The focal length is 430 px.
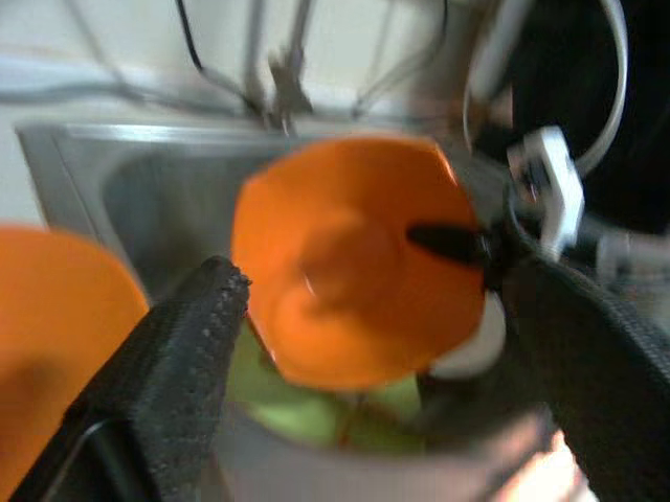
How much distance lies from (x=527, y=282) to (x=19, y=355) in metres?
0.195

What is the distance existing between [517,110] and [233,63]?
1.265 feet

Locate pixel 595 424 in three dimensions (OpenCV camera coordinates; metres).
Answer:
(0.043, 0.029, 0.070)

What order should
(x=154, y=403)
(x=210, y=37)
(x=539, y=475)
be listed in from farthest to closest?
(x=210, y=37), (x=539, y=475), (x=154, y=403)

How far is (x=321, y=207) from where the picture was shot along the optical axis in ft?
1.044

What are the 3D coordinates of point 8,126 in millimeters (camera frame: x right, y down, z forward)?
(-262, -101, 335)

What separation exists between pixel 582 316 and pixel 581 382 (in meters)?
0.011

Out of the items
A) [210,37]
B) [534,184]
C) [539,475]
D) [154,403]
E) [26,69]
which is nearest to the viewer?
[154,403]

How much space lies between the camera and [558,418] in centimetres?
8.0

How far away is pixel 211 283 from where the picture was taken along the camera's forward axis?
0.278 feet

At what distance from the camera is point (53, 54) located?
0.385 metres

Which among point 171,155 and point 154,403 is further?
point 171,155

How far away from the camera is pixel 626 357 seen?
6.5cm

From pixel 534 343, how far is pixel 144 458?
75mm

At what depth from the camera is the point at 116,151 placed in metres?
0.349

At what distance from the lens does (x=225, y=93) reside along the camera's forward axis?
490 mm

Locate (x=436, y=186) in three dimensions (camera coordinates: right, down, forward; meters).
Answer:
(0.064, -0.043, 0.275)

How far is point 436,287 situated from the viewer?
0.953 feet

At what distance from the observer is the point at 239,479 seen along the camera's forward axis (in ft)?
0.494

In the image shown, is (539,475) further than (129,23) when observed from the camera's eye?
No

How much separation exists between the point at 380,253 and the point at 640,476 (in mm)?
259

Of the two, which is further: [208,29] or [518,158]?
[208,29]
